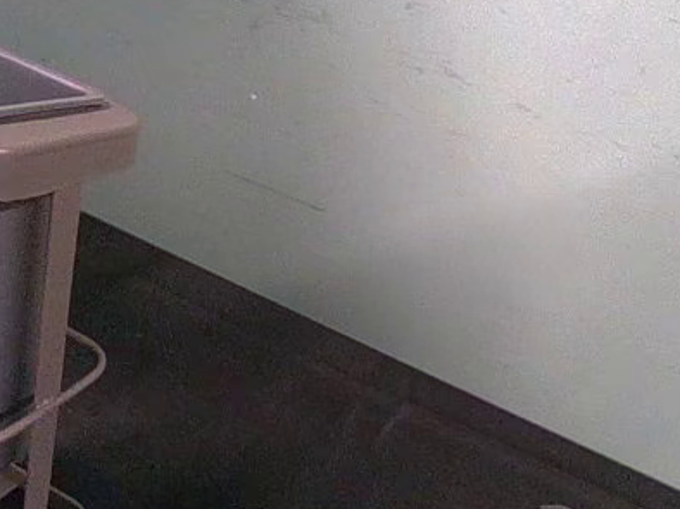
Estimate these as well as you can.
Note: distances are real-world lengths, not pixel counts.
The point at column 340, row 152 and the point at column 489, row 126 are 155 millimetres apart.
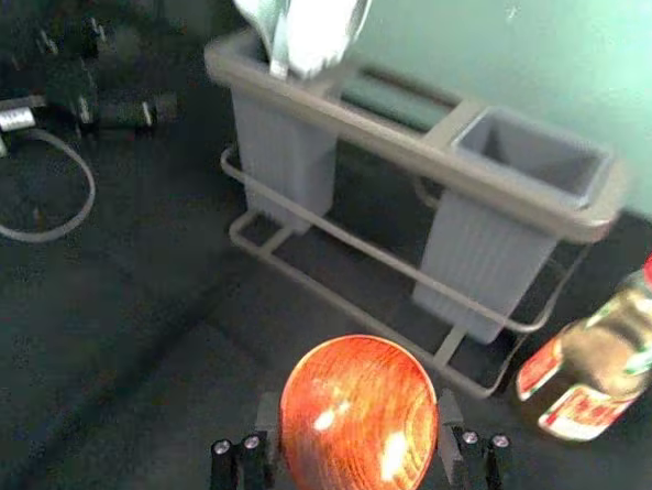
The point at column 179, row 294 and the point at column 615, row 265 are 372 millimetres apart.
